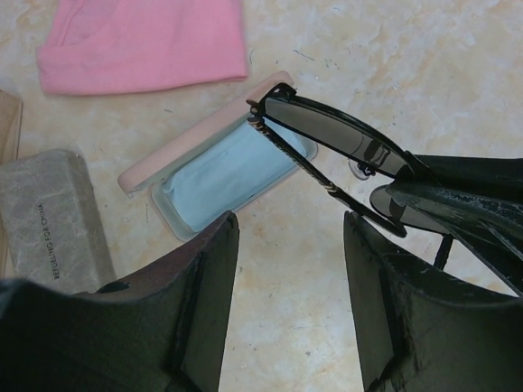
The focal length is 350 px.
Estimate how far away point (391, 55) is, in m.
0.380
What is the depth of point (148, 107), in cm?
35.7
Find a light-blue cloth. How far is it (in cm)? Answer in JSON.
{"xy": [217, 182], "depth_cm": 34.4}
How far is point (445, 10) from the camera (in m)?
0.392
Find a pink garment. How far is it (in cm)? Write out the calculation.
Location: (156, 25)
Edges: (52, 26), (241, 26)
Apparent size = 241 − 52 = 189 px
Real size ≈ 19.0 cm
Distance from the camera = focal length × real size / apparent size = 350 × 19.0 / 189 = 35.2 cm
